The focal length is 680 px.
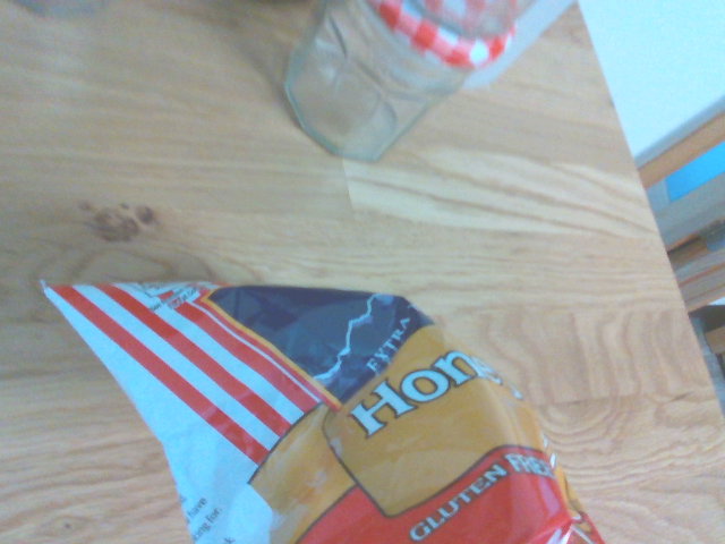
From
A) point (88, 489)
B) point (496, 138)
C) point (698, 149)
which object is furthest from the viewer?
point (698, 149)

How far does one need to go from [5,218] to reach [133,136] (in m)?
0.067

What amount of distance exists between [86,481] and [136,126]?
153mm

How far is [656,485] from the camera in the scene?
39.7cm

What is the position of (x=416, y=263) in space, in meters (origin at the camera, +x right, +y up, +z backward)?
(0.028, 0.001, -0.370)

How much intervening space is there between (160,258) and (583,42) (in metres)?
0.397

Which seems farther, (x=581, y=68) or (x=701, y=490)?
(x=581, y=68)

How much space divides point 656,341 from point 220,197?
29.4 cm

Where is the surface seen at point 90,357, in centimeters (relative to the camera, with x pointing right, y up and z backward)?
(-10.6, -3.6, -26.9)

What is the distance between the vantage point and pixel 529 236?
0.424 meters

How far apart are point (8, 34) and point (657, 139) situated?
2.871ft

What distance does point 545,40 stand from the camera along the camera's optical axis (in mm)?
516

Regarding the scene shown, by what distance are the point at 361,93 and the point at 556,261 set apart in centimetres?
17.6

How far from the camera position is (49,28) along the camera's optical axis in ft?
1.002

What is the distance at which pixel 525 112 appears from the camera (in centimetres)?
46.8

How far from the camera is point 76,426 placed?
0.258 metres

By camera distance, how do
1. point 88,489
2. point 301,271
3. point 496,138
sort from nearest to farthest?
point 88,489
point 301,271
point 496,138

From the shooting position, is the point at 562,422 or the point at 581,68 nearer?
the point at 562,422

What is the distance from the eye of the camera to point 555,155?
468 millimetres

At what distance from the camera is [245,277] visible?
0.315 meters

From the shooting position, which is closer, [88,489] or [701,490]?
[88,489]

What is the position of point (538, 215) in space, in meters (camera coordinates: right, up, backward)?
(0.110, 0.032, -0.435)

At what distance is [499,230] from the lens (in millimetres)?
412
